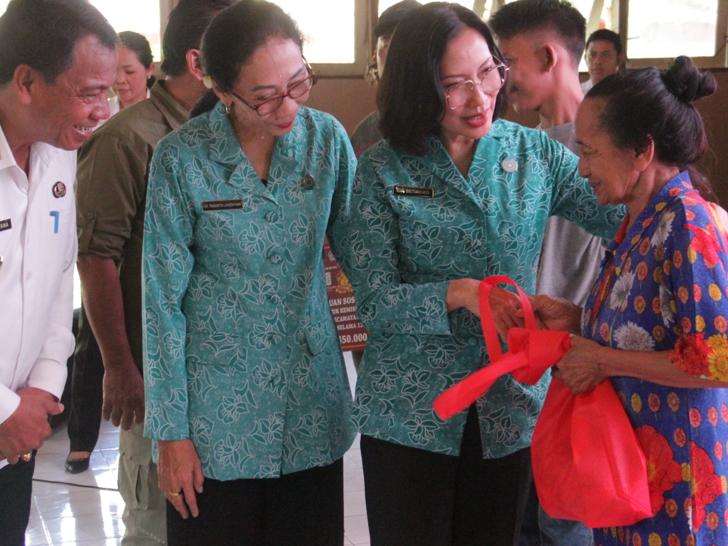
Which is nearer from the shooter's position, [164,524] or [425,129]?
[425,129]

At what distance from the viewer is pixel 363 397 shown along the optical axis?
1.90 m

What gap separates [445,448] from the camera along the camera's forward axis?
1860mm

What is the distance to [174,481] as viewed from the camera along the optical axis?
6.32ft

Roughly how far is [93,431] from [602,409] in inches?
131

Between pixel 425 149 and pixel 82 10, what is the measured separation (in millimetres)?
747

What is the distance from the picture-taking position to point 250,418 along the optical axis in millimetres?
1940

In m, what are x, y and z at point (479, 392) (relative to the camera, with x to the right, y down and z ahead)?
(0.21, 0.22, 1.70)

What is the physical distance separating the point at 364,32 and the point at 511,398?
5848mm

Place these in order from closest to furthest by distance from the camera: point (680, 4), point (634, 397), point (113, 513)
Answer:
point (634, 397)
point (113, 513)
point (680, 4)

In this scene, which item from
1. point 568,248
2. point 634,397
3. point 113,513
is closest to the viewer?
point 634,397

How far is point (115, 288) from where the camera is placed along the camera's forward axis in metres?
2.42

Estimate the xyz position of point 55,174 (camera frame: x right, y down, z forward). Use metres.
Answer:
(-0.67, -0.22, 2.01)

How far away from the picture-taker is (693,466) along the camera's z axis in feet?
5.16

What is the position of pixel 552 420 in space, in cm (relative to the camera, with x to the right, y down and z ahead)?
(36, 28, 174)

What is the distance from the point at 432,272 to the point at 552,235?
60 centimetres

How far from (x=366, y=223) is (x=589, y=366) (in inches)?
20.7

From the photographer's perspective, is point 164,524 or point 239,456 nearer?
point 239,456

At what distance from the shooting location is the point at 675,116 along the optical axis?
5.49 feet

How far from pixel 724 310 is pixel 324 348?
848 millimetres

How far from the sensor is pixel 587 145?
5.72 feet

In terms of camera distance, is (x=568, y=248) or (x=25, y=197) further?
(x=568, y=248)

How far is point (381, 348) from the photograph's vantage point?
191cm
